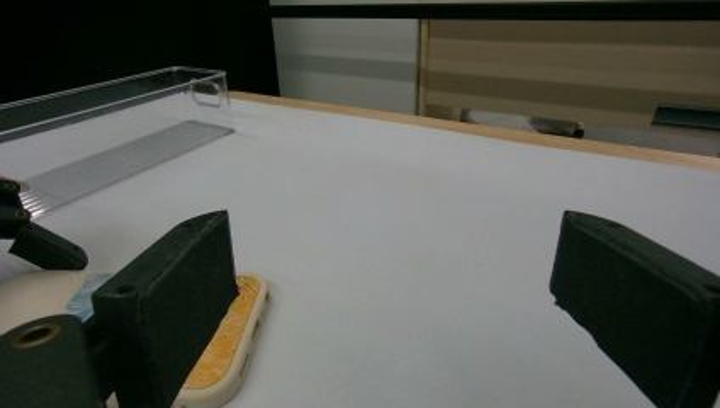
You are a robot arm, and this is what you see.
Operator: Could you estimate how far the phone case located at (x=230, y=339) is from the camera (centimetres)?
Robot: around 18.2 cm
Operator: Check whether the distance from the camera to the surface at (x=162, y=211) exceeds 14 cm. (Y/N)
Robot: Y
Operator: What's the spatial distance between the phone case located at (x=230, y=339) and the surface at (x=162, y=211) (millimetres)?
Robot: around 176 mm
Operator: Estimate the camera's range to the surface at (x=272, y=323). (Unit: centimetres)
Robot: around 20.5 cm
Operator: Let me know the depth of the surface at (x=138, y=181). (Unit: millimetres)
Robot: around 362 mm
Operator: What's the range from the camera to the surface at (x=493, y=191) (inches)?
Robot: around 12.5 in
